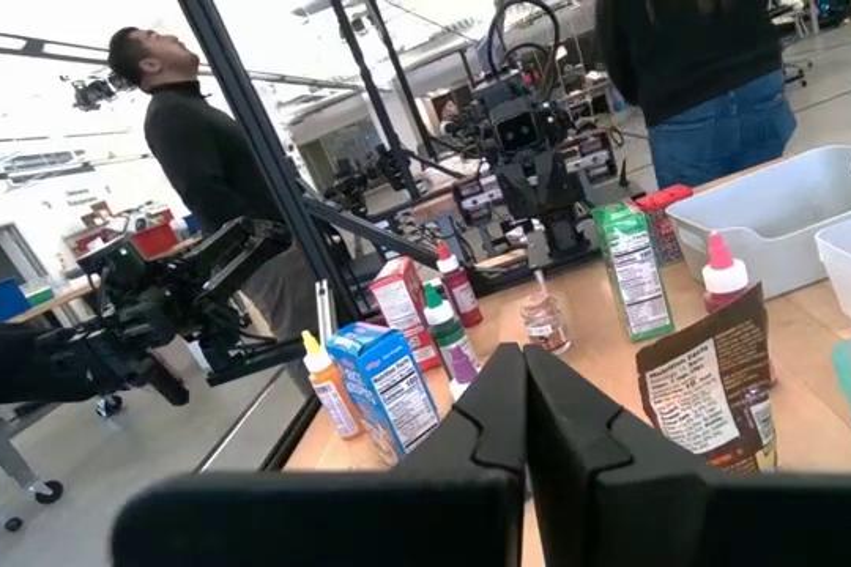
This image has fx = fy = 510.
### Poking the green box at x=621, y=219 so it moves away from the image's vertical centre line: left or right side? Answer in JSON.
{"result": "left"}

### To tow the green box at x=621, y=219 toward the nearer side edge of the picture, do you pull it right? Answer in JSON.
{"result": "yes"}

